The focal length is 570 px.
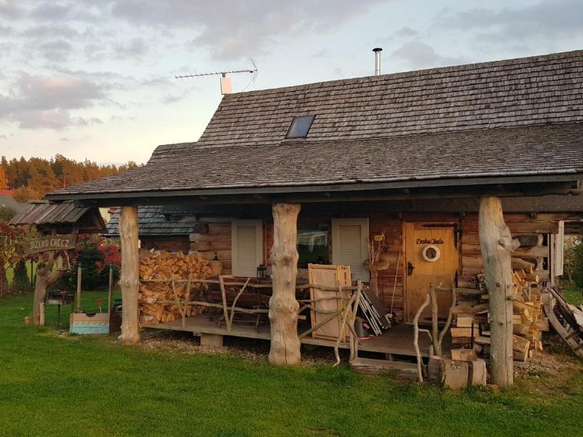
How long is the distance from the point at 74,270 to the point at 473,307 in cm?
1434

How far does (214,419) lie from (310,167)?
4.56m

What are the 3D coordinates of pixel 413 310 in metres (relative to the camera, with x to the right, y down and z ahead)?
(2.37, 1.80, 11.28)

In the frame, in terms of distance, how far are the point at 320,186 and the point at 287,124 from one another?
17.3 ft

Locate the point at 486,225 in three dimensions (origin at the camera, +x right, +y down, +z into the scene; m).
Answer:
(2.74, 0.10, 8.18)

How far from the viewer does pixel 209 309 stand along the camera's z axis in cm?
1253

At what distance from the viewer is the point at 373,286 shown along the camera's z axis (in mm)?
11436

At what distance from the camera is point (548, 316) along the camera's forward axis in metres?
10.3

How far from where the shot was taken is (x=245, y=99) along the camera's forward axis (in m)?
15.3

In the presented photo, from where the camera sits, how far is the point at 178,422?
6.81 meters

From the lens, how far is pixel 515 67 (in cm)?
1247

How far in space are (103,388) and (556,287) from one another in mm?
8834

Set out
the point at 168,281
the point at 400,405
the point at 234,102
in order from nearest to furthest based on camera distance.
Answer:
the point at 400,405 < the point at 168,281 < the point at 234,102

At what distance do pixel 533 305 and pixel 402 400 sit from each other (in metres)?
3.17

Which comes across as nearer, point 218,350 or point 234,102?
point 218,350

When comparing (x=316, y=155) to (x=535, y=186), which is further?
(x=316, y=155)

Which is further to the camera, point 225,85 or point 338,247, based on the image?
point 225,85

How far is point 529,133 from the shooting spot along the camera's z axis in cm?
1029

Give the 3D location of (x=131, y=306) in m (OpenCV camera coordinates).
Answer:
(-3.12, 1.71, 11.10)

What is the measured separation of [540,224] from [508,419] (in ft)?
15.6

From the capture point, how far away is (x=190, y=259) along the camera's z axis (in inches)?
478

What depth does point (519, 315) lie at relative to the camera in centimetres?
889

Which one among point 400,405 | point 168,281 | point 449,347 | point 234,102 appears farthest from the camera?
point 234,102
